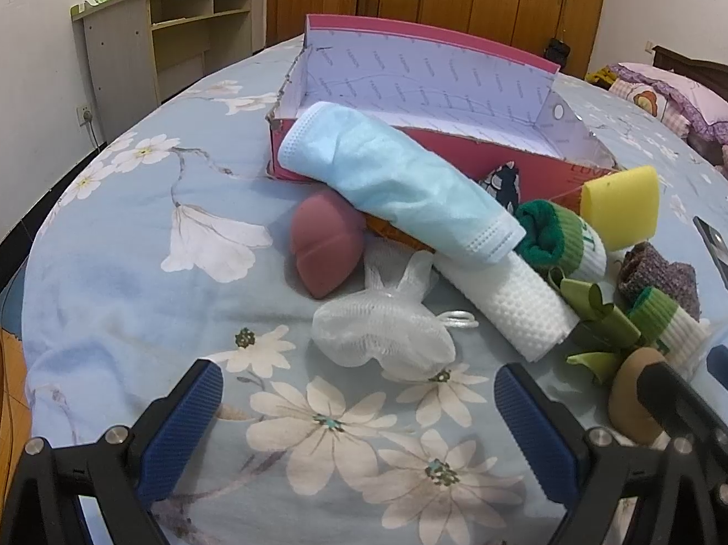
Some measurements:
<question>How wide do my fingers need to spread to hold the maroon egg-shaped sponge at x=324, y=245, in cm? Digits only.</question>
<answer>4.0</answer>
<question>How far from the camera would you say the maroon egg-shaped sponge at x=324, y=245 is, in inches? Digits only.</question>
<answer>6.1</answer>
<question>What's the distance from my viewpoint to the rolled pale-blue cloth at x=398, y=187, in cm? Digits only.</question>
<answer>14.8</answer>
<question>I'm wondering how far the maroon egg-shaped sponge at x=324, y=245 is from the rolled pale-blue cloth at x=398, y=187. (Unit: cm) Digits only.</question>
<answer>4.3</answer>
